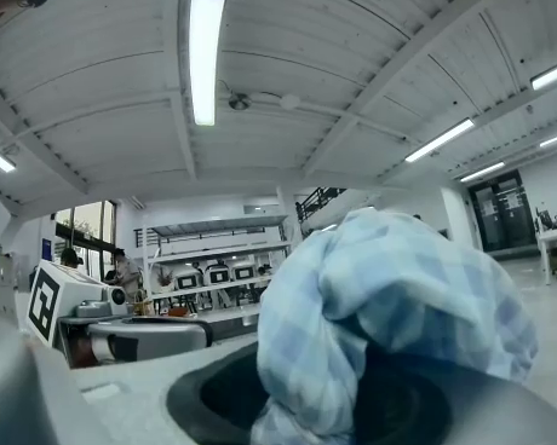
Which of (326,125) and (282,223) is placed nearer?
(326,125)

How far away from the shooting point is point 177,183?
302.3cm

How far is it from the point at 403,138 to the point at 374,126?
2.964 feet

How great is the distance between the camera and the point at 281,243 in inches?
100.89

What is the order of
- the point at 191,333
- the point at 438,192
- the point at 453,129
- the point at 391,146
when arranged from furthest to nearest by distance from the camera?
the point at 438,192 → the point at 391,146 → the point at 453,129 → the point at 191,333

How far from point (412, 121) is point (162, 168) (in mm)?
4049

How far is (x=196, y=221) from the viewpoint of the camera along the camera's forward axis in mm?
2400

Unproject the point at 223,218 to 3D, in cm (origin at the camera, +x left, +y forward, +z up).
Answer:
(74.9, 250.5, 6.6)

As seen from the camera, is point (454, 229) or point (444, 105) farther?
point (454, 229)

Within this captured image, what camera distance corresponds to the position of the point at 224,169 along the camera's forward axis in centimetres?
324.1

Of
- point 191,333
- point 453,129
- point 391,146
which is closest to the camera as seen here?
point 191,333

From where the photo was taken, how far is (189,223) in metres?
2.38

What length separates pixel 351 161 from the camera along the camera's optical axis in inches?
136.48

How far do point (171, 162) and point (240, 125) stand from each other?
1.31m

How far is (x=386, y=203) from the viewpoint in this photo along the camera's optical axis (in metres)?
5.23

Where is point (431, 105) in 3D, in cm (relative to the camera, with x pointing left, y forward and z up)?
(-208.1, 190.6, 179.9)

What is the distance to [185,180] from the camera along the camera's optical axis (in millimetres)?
3063

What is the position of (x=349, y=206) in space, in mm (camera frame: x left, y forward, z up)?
(-2220, 5535, 561)

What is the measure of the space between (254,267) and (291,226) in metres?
1.00

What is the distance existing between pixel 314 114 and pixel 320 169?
1582 mm

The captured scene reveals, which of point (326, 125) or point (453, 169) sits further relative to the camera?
point (453, 169)

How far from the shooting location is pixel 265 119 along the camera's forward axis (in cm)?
230.4

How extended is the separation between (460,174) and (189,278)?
21.255 feet
